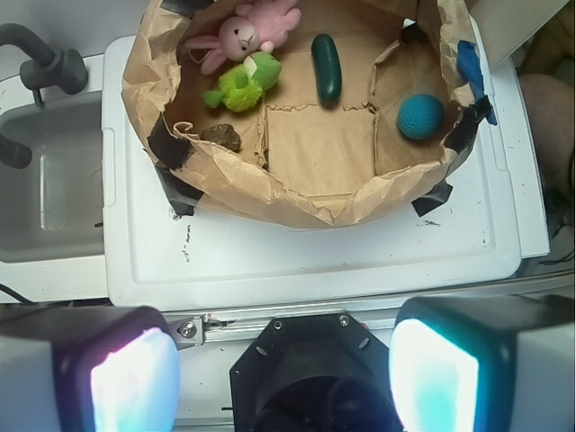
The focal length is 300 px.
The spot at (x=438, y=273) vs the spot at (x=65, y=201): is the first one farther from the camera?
No
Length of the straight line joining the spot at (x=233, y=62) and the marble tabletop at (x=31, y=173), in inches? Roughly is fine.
Marble tabletop not found
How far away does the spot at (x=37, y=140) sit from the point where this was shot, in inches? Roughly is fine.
14
